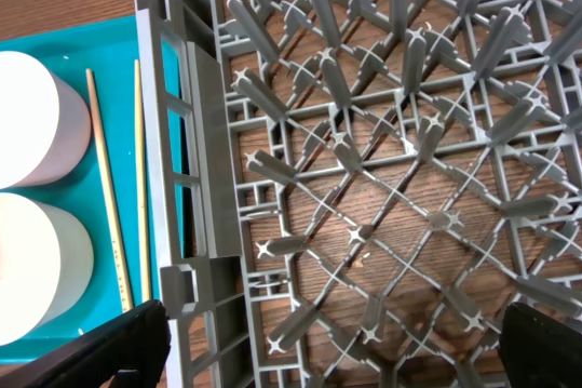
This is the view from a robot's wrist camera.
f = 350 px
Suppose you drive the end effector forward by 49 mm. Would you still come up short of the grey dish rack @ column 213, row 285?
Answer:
yes
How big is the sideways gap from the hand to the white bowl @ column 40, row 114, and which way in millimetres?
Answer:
244 mm left
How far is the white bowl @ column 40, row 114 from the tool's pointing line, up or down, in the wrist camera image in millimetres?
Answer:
11 mm up
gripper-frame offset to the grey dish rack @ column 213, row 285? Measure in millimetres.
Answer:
83 mm left, 86 mm down and 118 mm forward
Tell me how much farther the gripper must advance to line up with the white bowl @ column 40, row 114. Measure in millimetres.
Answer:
213 mm
